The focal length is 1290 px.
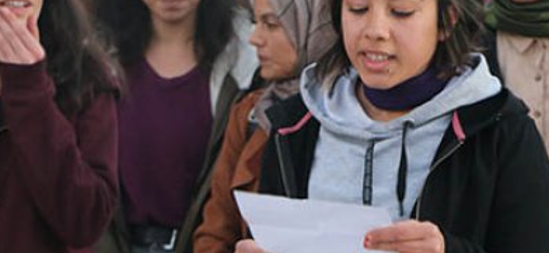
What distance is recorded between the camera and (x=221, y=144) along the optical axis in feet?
13.2

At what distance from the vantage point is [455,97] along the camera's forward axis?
256 cm

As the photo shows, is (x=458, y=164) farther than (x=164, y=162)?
No

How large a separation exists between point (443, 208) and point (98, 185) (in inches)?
37.1

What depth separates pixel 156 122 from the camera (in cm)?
419

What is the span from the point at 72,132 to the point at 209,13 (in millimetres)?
1380

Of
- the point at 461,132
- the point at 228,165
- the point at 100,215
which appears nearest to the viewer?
the point at 461,132

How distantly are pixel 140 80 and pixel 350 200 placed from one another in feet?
5.87

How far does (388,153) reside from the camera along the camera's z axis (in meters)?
2.60

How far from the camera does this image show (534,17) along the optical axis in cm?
357

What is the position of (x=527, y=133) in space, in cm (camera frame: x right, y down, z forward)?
(50, 1, 257)

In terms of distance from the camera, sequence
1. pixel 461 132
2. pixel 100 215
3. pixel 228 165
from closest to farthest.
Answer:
pixel 461 132, pixel 100 215, pixel 228 165

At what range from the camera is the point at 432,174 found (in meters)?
2.53

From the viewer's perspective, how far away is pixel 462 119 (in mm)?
2538

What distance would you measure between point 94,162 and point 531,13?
1284 millimetres

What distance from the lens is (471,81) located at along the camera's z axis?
8.47 ft

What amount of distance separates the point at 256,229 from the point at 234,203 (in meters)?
1.24

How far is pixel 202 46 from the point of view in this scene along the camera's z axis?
169 inches

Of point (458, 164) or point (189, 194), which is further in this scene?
point (189, 194)

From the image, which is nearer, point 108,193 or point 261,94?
point 108,193

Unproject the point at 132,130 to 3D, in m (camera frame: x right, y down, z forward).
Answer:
(-0.46, 0.01, 4.20)

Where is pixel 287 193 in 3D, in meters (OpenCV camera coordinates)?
(0.03, 0.14, 2.66)

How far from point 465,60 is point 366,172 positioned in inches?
12.6
